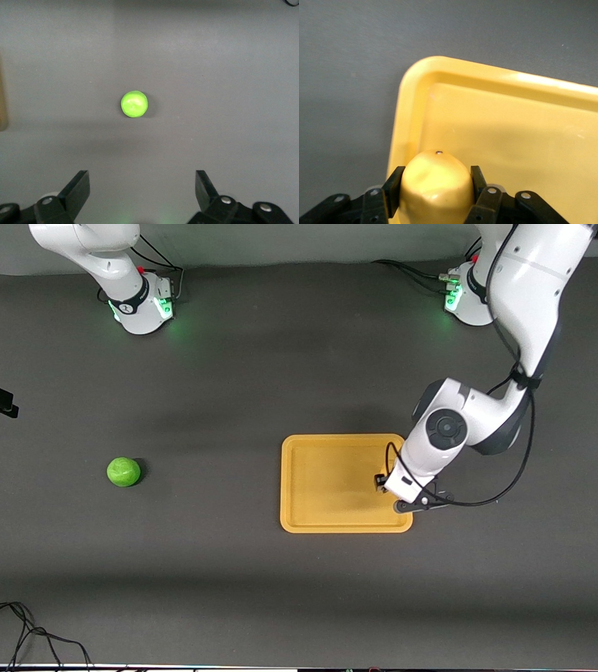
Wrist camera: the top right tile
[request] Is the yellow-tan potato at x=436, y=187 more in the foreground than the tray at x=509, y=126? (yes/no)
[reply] yes
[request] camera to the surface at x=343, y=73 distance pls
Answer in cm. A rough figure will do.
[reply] 20 cm
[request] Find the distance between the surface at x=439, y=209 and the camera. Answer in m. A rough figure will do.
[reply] 0.13 m
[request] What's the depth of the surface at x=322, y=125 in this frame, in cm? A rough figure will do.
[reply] 21 cm
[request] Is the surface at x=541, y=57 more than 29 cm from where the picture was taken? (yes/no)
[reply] no
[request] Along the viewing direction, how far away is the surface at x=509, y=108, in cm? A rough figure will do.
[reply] 21 cm
